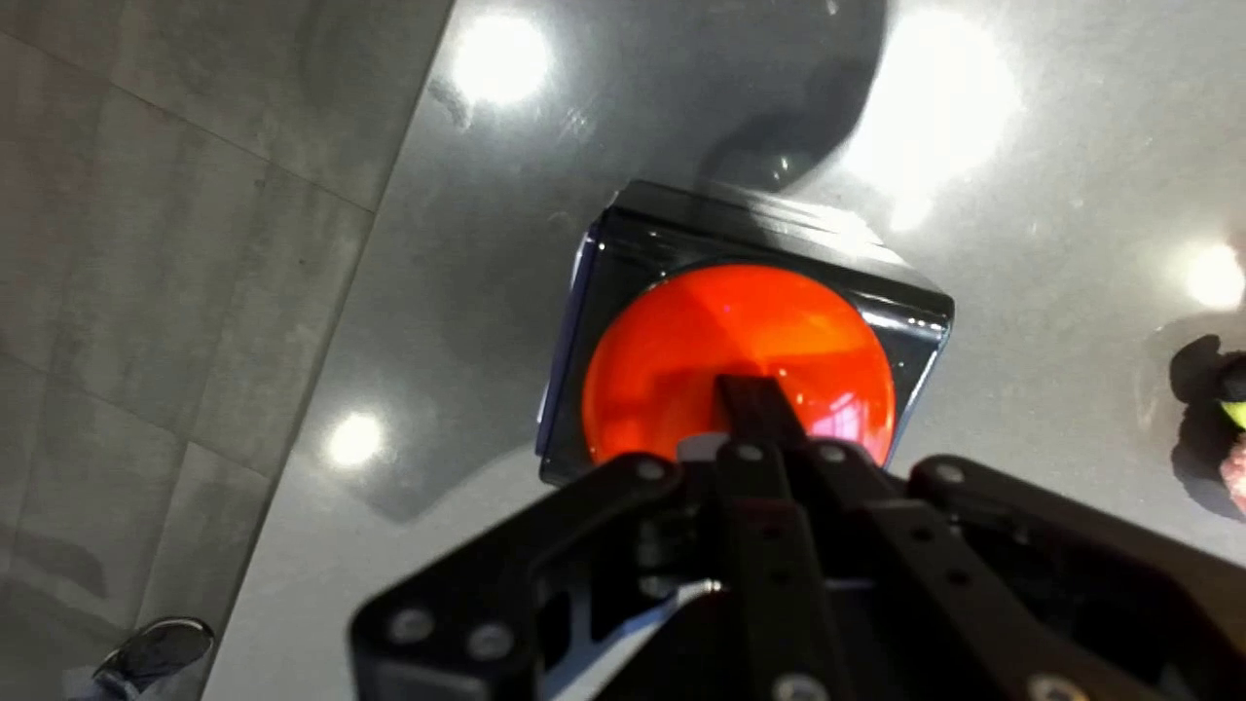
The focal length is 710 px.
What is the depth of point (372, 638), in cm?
8.2
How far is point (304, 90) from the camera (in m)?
1.127
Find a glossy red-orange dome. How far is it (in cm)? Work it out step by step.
Position in the image: (731, 321)
Opposite edges: (588, 365), (888, 362)
Apparent span = √((888 − 588)² + (365 − 362)²) = 300 px
Physical span ≈ 7.7 cm
Depth = focal length × physical span ÷ apparent span = 710 × 7.7 ÷ 300 = 18.2 cm
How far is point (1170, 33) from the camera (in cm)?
23.7
